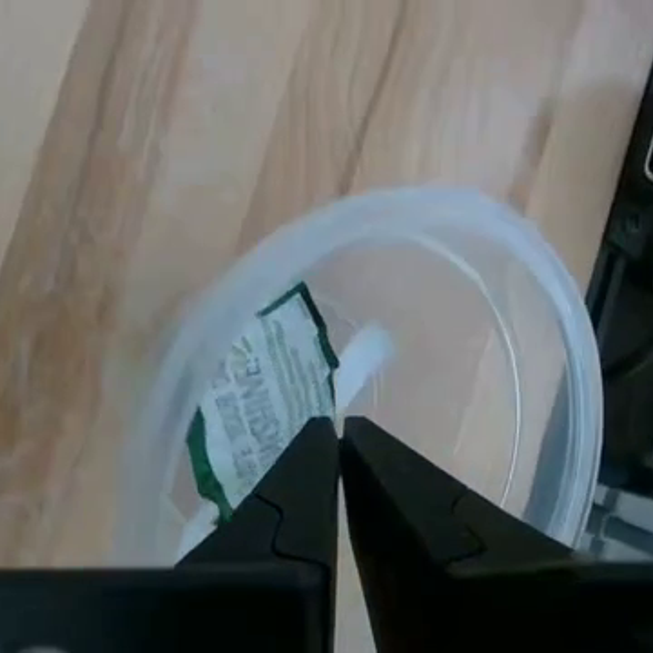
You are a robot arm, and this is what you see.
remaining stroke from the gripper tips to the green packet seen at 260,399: 2.4 cm
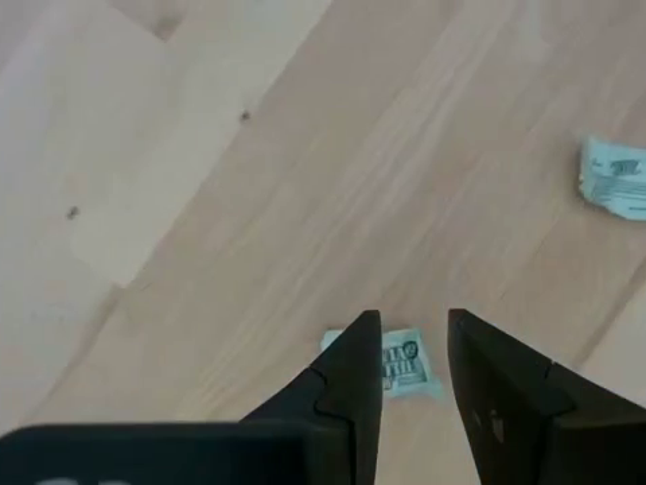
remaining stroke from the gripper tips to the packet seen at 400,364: 7.0 cm
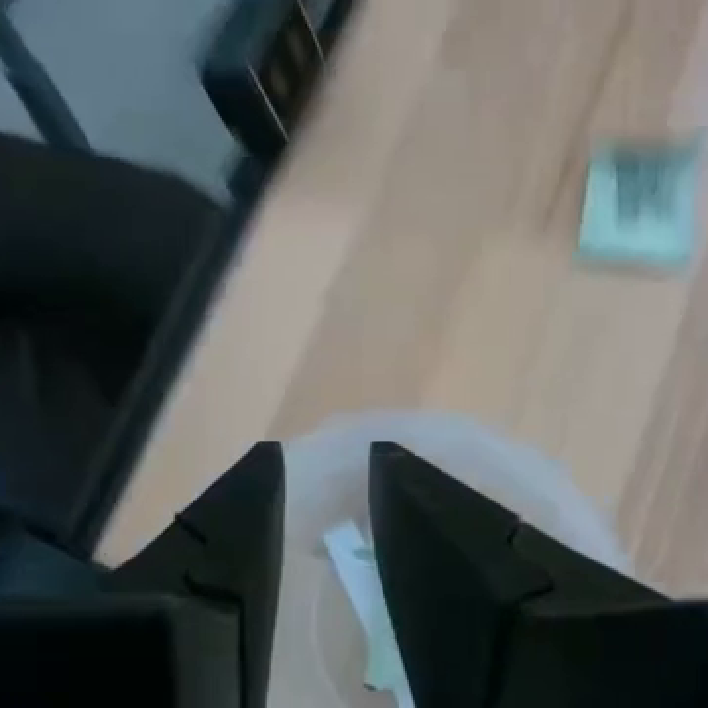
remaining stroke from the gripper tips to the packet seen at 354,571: 7.2 cm
